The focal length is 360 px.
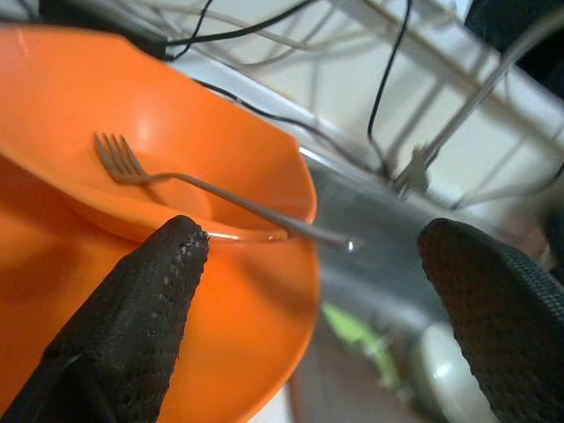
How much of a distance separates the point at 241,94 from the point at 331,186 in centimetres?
18.6

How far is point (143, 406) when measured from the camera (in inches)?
2.50

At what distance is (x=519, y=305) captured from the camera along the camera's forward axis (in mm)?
66

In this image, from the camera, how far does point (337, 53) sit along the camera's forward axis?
0.507m

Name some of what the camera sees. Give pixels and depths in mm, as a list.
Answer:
- matching orange plate (265, 353): 175 mm

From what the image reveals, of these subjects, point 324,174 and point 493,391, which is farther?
point 324,174

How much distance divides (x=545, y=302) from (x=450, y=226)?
3.2 centimetres

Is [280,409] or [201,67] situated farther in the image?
[201,67]

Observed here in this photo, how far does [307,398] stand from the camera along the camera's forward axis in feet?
0.575

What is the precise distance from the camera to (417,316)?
2.064 ft

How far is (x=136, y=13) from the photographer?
1.426 ft

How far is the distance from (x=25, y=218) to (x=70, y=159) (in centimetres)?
6.2

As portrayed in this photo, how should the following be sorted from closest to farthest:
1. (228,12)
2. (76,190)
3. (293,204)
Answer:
1. (76,190)
2. (293,204)
3. (228,12)

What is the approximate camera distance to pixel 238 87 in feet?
1.660

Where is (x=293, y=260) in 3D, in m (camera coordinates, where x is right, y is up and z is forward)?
(0.006, -0.034, 0.247)

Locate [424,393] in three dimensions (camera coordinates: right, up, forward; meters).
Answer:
(0.190, -0.249, 0.479)

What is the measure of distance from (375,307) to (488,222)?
0.310 m

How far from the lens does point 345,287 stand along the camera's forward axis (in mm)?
588
